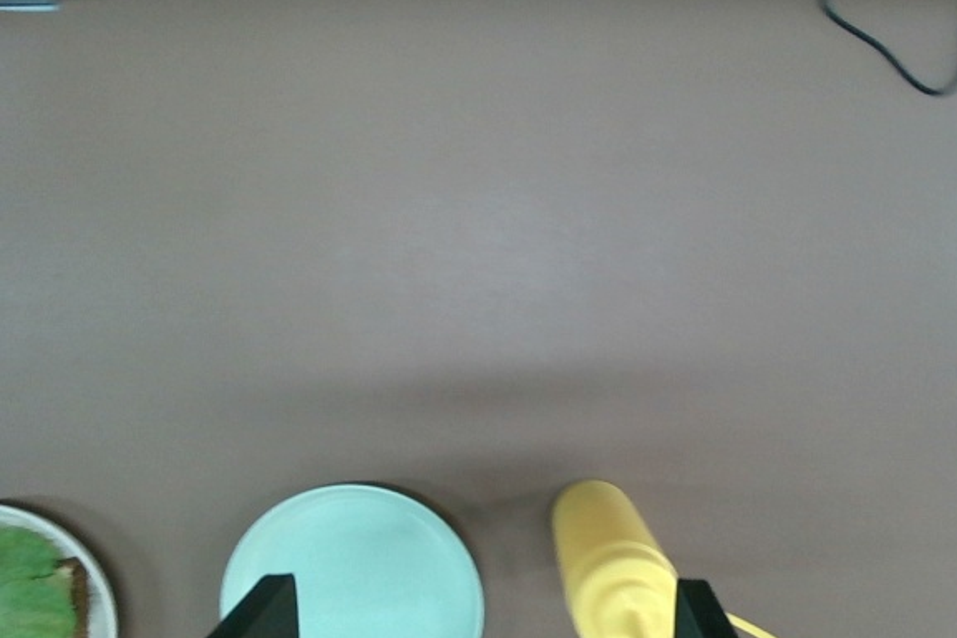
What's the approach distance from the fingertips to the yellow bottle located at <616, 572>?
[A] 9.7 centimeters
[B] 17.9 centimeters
B
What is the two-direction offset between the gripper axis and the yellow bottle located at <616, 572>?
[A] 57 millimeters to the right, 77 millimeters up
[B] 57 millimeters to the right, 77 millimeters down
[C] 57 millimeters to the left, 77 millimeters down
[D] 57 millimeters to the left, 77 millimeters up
B
